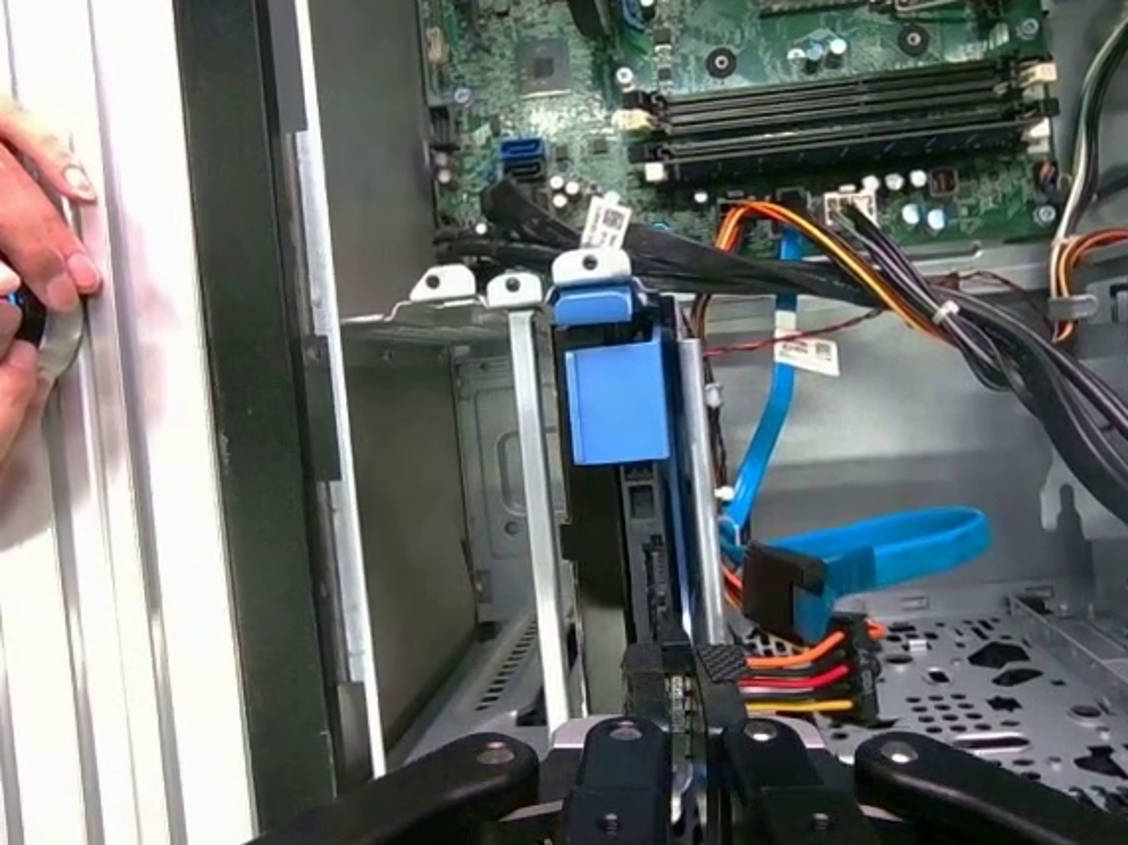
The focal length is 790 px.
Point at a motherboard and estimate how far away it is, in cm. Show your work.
Position in the image: (679, 54)
Opposite edges: (426, 70), (1053, 70)
Size in pixels = 1053 - 426 = 627 px
True size ≈ 24.4 cm
Depth = focal length · true size / size in pixels = 790 · 24.4 / 627 = 30.7 cm
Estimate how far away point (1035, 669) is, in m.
0.26
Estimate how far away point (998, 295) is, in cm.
31.4
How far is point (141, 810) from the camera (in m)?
0.36
